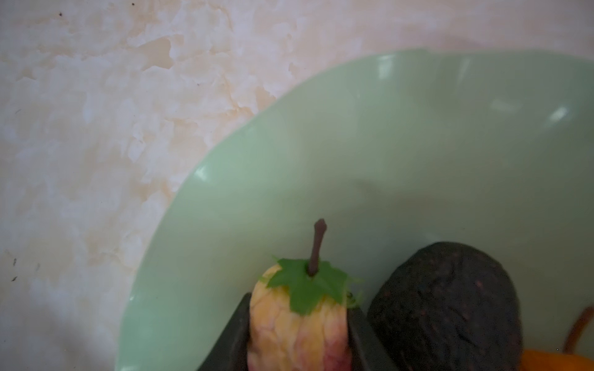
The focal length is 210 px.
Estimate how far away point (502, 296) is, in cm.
7.5
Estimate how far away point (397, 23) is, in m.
0.142
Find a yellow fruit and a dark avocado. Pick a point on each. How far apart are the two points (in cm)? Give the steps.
Yellow fruit: pixel (294, 342), depth ≈ 6.8 cm
Dark avocado: pixel (444, 312), depth ≈ 7.3 cm
Gap across the image ≈ 5.3 cm
Depth gap = 7.3 - 6.8 = 0.5 cm
Straight-line distance = √(gap across the image² + depth gap²) = √(5.3² + 0.5²) = 5.3 cm
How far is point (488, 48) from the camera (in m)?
0.129
